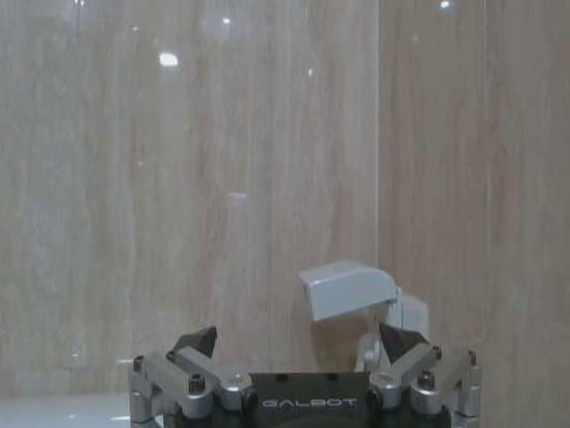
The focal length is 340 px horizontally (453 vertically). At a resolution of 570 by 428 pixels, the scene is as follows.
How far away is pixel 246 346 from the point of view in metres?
0.493

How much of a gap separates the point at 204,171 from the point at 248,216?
0.083m

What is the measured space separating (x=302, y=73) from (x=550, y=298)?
0.404m

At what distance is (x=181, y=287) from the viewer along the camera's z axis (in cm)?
49.5

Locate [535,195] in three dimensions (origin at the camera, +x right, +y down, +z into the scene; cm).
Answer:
(21.9, -1.2, 29.4)

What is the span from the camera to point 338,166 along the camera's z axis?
0.543m

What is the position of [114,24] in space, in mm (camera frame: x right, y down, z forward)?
(-258, -215, 525)

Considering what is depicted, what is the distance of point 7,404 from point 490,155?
0.583 metres

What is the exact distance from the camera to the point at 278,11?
1.845ft

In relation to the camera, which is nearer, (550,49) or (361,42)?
(550,49)

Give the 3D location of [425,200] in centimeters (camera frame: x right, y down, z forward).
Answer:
(19.2, -1.4, 46.6)

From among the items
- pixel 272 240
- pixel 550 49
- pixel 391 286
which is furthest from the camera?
pixel 272 240

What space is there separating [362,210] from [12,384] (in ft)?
1.720

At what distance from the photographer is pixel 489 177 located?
0.350 meters

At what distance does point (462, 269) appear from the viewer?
385 millimetres

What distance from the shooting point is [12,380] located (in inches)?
17.57

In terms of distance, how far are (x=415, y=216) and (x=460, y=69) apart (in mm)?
157

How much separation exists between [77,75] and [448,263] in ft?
1.809

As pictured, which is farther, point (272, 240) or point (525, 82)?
point (272, 240)

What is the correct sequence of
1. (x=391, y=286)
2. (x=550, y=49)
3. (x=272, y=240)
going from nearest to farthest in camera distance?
(x=550, y=49) → (x=391, y=286) → (x=272, y=240)

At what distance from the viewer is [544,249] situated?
0.283 meters

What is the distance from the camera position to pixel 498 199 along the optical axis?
0.336 m

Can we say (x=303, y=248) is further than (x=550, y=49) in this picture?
Yes
